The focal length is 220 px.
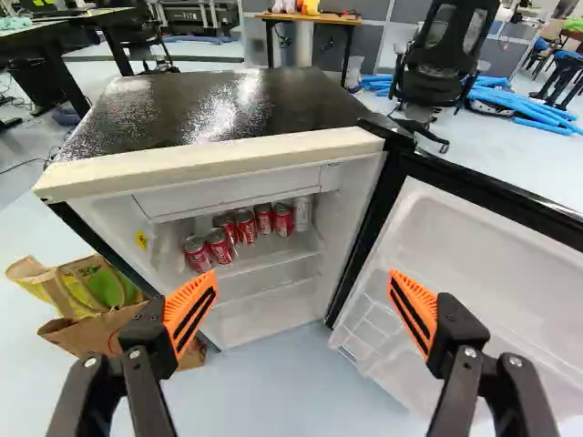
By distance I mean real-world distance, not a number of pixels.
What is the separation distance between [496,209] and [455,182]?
0.189 feet

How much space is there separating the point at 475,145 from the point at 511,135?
572 mm

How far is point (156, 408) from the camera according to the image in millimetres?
82

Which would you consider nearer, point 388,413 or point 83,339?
point 83,339

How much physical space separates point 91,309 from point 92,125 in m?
0.86

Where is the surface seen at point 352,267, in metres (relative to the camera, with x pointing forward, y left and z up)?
(0.562, -0.133, -0.104)

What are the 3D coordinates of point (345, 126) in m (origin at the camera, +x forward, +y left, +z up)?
(0.332, -0.069, 0.154)

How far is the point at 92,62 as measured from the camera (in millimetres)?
3248

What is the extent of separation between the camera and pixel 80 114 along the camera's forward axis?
1561mm

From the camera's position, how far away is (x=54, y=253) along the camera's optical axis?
106.6cm

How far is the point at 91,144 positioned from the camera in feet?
0.90

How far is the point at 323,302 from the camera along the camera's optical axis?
83.1cm

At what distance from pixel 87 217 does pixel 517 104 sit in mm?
3603

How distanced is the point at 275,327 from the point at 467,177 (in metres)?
0.82

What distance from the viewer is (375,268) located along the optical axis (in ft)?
1.28

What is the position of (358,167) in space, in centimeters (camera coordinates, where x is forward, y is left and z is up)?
(39.4, -10.5, 10.8)

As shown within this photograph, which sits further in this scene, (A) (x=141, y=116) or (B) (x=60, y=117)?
(B) (x=60, y=117)

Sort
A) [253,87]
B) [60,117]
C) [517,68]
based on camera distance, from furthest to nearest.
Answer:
[517,68] > [60,117] > [253,87]

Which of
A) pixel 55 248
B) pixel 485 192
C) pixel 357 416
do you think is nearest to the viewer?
pixel 485 192

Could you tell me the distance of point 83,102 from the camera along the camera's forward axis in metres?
1.54

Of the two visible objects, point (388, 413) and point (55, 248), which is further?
point (55, 248)

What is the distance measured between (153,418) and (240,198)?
366mm

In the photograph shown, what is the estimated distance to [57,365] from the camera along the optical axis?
75.6 centimetres
